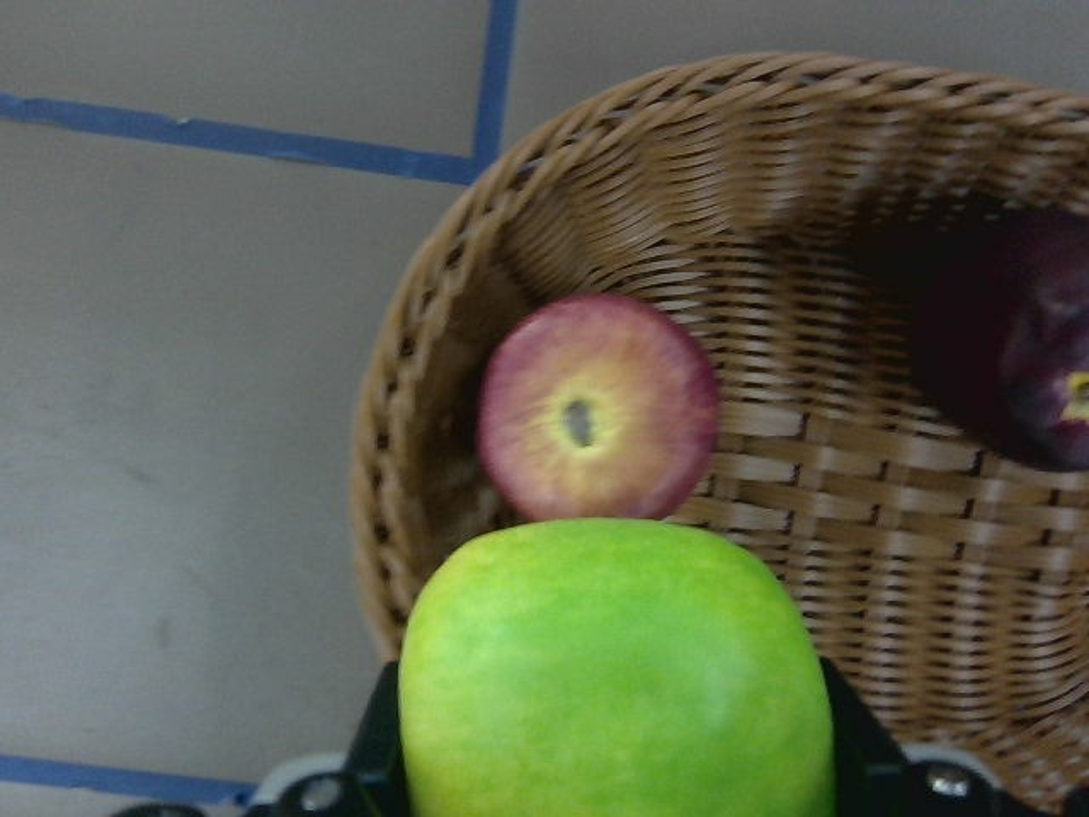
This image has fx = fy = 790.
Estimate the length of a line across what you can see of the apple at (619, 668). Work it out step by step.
Physical span: about 7.4 cm
Edge pixels: (399, 668), (819, 668)
Span in the image = 819 - 399 = 420 px
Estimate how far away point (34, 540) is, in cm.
28.4
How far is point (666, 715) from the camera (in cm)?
12.3
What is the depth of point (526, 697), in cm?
12.5
